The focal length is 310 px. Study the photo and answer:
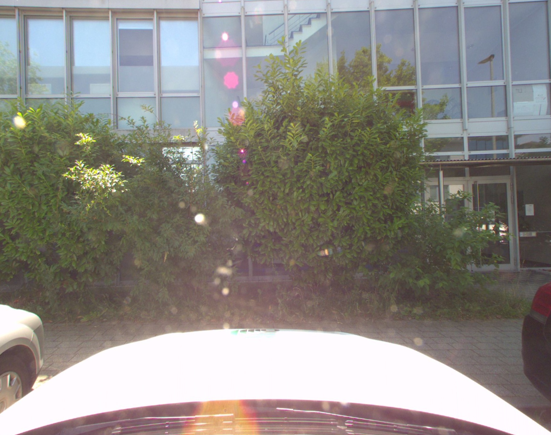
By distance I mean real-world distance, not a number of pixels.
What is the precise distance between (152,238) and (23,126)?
7.71 feet

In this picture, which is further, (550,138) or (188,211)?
(550,138)

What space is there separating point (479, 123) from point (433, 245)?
5665 millimetres

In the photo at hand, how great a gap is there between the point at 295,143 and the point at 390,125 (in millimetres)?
1571

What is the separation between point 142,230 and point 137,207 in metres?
0.31

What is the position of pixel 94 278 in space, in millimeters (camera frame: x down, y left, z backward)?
(902, 2714, -4380)

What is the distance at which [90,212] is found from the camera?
139 inches

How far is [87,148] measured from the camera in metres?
4.21

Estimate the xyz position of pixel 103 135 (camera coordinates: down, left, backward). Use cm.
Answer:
(-128, 273, -462)

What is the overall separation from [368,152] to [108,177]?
11.1ft

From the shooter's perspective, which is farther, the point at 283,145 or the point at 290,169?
the point at 290,169

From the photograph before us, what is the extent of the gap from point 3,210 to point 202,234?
2795mm

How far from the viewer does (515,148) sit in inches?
407

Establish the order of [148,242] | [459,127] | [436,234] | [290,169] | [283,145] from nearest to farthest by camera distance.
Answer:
[148,242]
[283,145]
[290,169]
[436,234]
[459,127]

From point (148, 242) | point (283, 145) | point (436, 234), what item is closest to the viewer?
point (148, 242)

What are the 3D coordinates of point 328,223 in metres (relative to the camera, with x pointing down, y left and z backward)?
(0.08, -0.71, -4.30)

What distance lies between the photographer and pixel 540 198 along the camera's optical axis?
9534 millimetres

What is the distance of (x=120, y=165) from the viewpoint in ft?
15.0

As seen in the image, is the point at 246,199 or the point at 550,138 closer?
the point at 246,199

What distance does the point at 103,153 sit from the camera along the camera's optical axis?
456 centimetres

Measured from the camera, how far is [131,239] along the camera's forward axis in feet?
14.5

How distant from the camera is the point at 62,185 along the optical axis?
3880 mm

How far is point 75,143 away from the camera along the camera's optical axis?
431 centimetres
